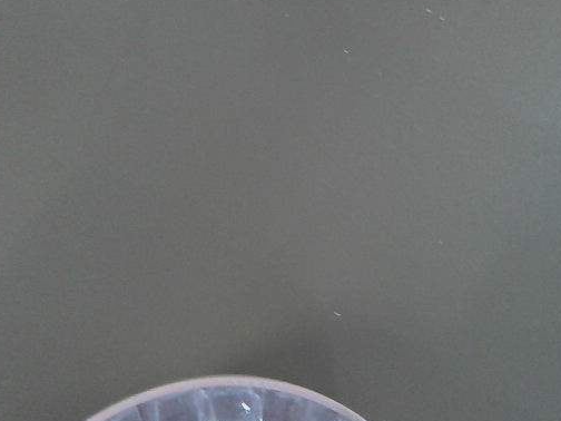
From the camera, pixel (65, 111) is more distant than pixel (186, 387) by 3.9 inches.
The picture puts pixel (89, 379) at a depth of 11.8 inches.
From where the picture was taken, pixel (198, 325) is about 12.1 inches away.
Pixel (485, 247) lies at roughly 12.9 inches from the camera.
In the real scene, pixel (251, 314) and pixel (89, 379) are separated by 3.8 inches, point to point.
